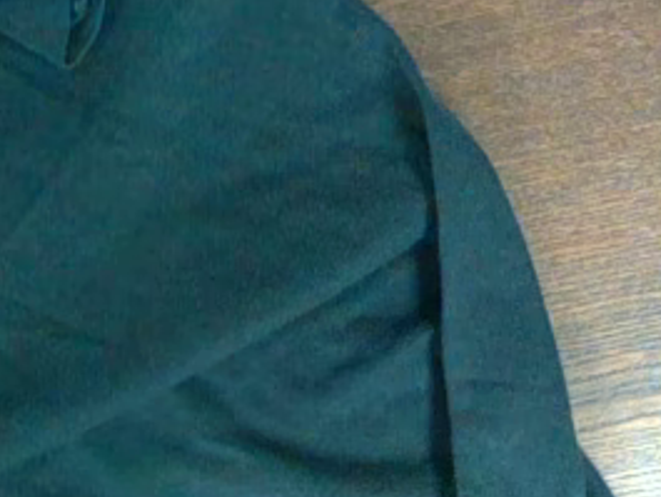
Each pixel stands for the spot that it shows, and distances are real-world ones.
The straight-line distance between pixel x=587, y=228 and pixel x=283, y=400 is 13.3 cm.
Pixel x=462, y=56 and pixel x=290, y=320 are 11.8 cm apart.
The segment joining pixel x=313, y=116 and pixel x=634, y=68 has a length of 11.9 cm.
Pixel x=290, y=320 is at a depth of 31.2 cm.
Pixel x=283, y=400 appears at a camera distance of 31.5 cm.
In this image, the depth of pixel x=587, y=228 is roughly 29.3 cm.
The camera is separated from pixel x=313, y=116 by 31.1 cm.
By my estimate, pixel x=200, y=460 is 32.1 cm from the camera.
